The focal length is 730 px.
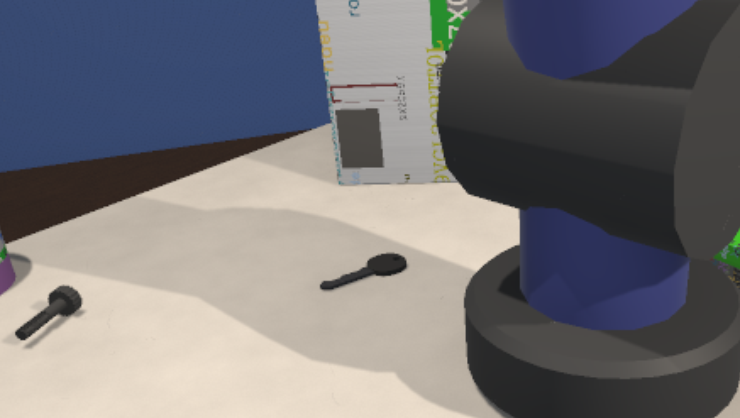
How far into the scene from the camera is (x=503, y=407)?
0.261 metres

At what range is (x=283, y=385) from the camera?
0.299 metres

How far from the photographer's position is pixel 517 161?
237 millimetres

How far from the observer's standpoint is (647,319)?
24.7cm

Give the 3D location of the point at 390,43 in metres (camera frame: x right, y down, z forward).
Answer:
(0.014, -0.104, 0.460)

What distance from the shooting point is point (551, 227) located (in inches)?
9.67

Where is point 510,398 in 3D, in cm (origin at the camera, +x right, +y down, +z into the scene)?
(5.1, 6.8, 25.6)

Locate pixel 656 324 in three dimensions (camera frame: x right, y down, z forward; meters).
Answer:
(0.102, 0.041, 0.248)

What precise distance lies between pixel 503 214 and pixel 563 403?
205 millimetres

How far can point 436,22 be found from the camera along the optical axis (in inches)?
17.74

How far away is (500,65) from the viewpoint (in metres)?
0.235

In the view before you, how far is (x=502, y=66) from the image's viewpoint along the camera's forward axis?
0.770 feet

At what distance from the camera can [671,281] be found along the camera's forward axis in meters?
0.244
